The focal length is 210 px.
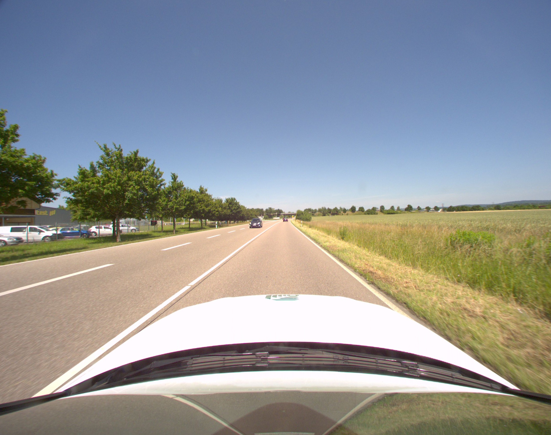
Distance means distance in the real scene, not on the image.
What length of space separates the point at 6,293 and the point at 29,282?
0.95 metres

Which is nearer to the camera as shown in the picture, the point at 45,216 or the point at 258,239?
the point at 258,239

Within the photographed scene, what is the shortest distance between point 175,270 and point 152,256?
320cm

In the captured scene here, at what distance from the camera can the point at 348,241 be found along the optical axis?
13.3m

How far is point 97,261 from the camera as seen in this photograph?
7.53m

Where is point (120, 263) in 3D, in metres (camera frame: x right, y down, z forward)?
(-5.55, 1.64, 7.22)

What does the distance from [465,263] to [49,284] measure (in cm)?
1030

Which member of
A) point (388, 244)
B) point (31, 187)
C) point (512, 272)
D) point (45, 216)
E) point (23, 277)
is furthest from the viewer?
point (45, 216)

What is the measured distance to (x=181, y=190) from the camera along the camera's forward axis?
95.2ft

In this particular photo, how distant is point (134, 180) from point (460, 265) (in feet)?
70.4

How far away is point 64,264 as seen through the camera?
710 centimetres

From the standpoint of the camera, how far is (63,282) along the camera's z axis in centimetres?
514

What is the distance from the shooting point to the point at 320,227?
23.7m

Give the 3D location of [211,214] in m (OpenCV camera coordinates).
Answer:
(-12.40, -0.36, 37.89)

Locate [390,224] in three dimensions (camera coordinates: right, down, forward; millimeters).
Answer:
(11865, 897, 21995)

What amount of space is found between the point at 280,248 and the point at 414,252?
551 cm

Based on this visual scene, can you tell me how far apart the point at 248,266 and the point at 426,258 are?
567cm

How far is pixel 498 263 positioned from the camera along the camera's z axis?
432 centimetres

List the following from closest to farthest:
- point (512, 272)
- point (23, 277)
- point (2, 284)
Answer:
point (512, 272) < point (2, 284) < point (23, 277)

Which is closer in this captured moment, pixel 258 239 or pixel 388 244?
pixel 388 244

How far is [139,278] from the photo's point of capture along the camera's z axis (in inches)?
208

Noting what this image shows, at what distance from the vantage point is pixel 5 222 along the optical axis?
3103 cm

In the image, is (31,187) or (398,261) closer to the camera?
(398,261)
